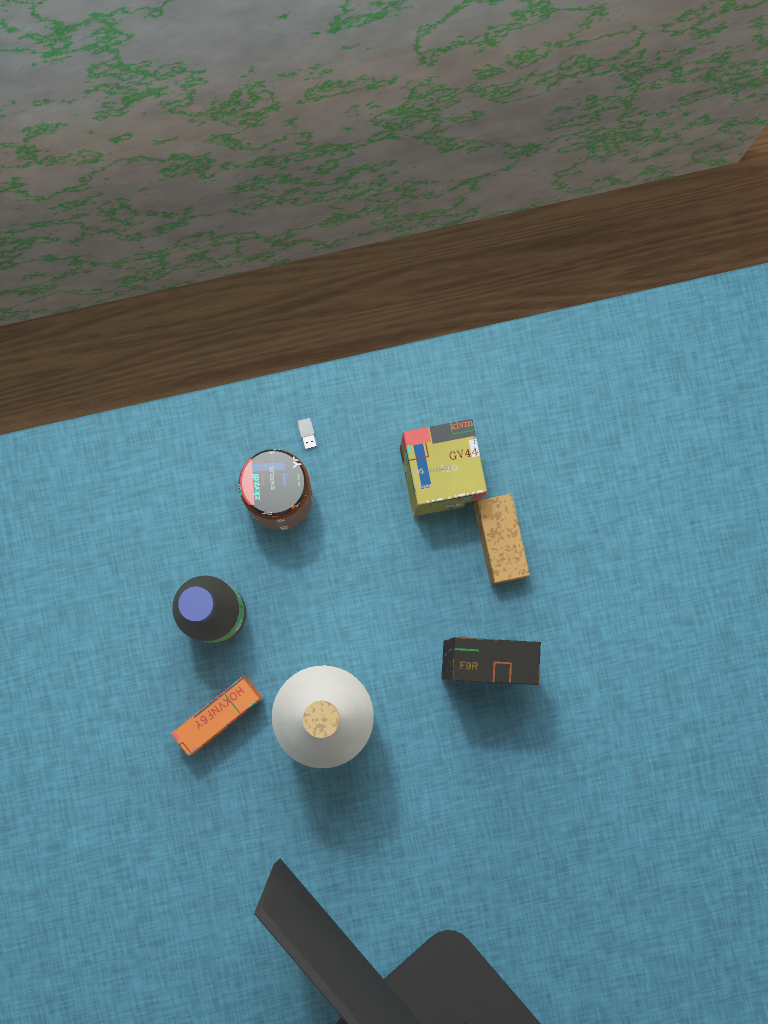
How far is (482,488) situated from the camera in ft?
5.202

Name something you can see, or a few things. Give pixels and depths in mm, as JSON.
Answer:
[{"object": "USB stick", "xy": [307, 433], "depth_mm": 1698}]

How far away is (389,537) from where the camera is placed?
5.575ft

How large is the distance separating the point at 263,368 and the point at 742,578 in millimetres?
929

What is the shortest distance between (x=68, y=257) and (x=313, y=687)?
3.053 ft

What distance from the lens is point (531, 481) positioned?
1708mm

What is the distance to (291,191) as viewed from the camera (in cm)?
208.3

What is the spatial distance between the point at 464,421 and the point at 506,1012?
580mm

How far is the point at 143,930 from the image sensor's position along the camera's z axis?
1.658m

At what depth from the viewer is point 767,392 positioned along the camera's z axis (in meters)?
1.721

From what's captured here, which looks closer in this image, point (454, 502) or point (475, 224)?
point (454, 502)

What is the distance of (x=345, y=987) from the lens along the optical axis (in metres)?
1.327

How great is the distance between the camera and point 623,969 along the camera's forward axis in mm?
1663

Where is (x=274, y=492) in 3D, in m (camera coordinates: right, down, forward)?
(-0.101, -0.018, 1.558)

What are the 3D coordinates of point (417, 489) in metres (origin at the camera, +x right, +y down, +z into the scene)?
(0.032, -0.021, 1.584)

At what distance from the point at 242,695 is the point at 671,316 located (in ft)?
1.914

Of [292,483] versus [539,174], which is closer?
[292,483]

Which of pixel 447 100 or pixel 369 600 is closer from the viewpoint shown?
pixel 369 600
